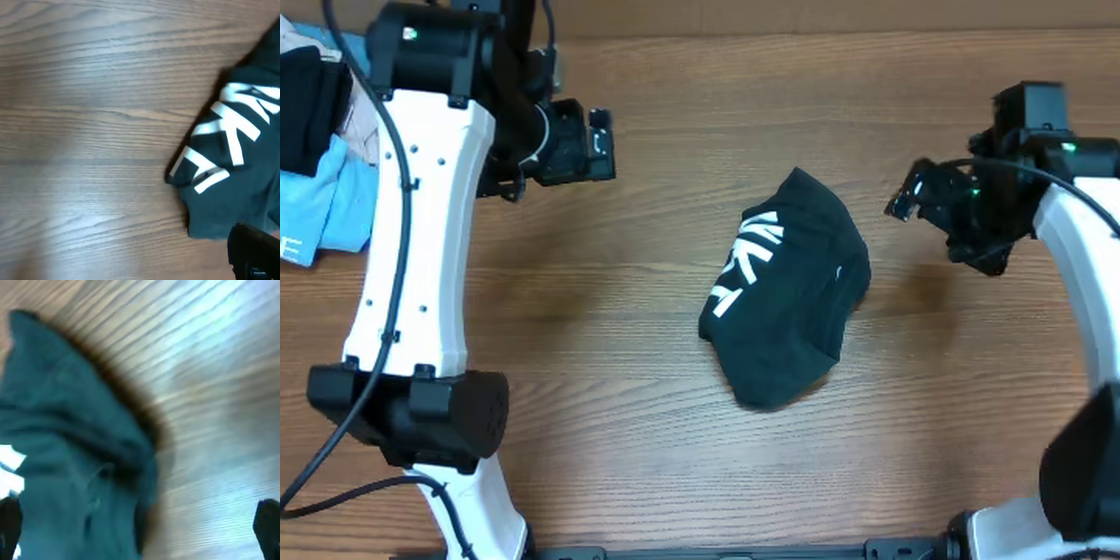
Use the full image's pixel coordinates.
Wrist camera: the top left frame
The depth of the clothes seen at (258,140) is 34.2 centimeters.
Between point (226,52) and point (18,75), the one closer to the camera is point (18,75).
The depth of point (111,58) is 32.0 centimeters.
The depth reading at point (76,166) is 34.6 centimeters.
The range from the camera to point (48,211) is 35.3 centimeters.
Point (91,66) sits 31.5 centimeters from the camera.
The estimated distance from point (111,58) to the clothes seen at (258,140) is 21.5 centimeters.
